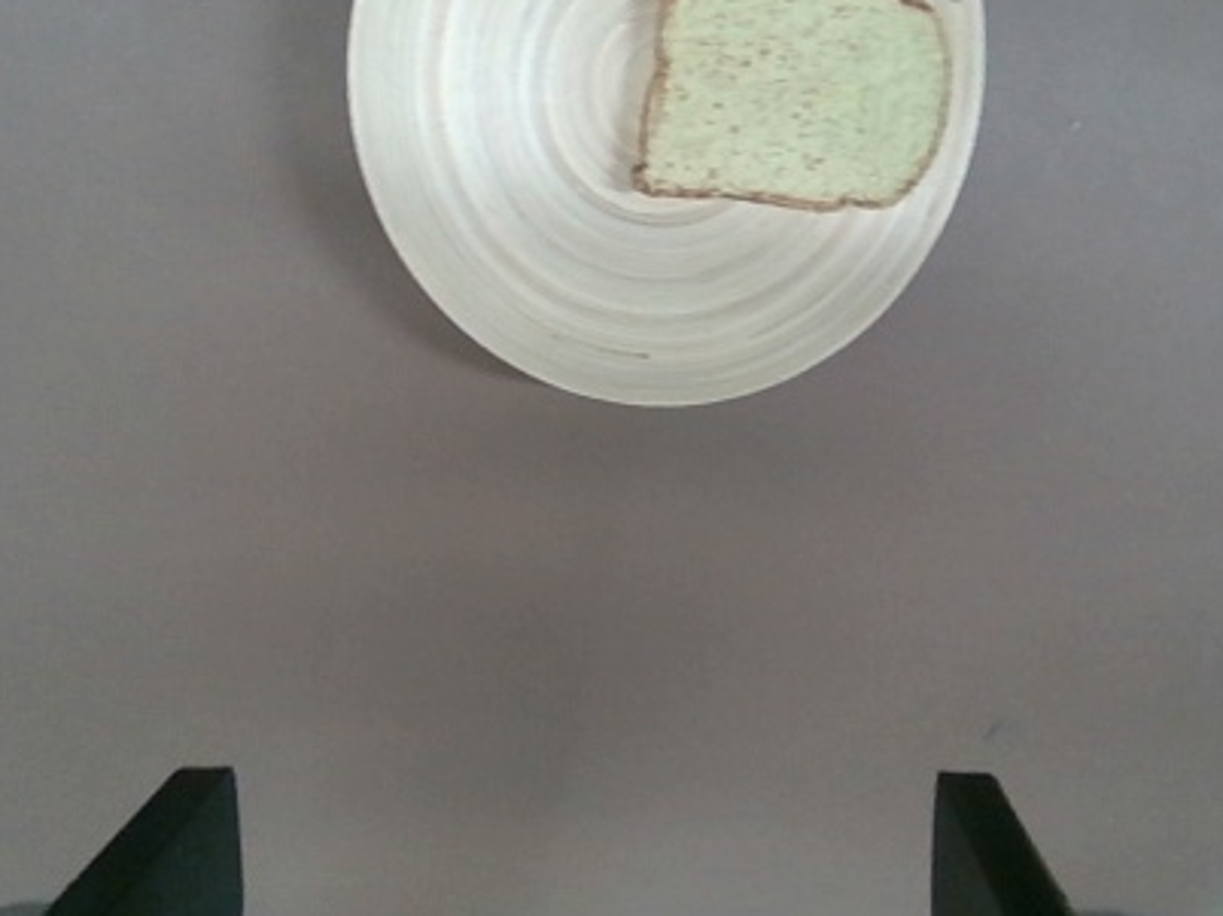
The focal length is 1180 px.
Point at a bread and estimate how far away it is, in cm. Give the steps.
Pixel: (795, 92)
Edges: (656, 63), (945, 109)
Size in the image = sqrt((945 - 656)^2 + (109 - 63)^2) = 293 px
Actual size: about 14.1 cm
Distance = focal length * actual size / size in the image = 1180 * 14.1 / 293 = 56.8 cm
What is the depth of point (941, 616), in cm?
71.7
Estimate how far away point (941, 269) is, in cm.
65.3
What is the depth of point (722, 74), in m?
0.552
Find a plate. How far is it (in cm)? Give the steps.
Pixel: (506, 1)
Edges: (348, 60), (981, 60)
Size in the image = 981 - 348 = 633 px
Actual size: about 29.7 cm
Distance = focal length * actual size / size in the image = 1180 * 29.7 / 633 = 55.4 cm
